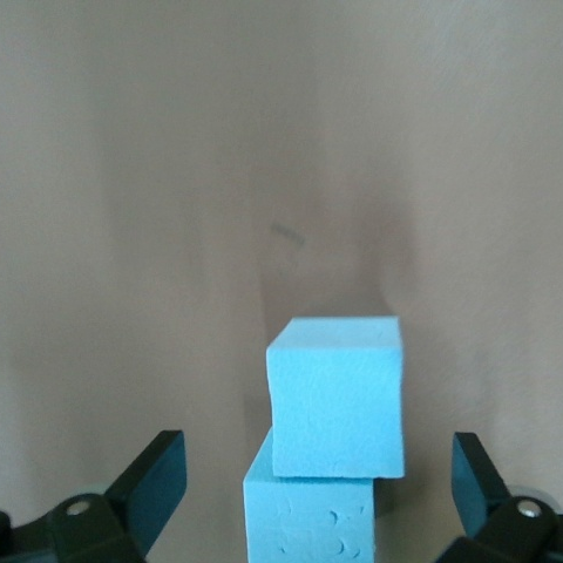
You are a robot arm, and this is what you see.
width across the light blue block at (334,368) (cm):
6
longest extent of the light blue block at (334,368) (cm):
8
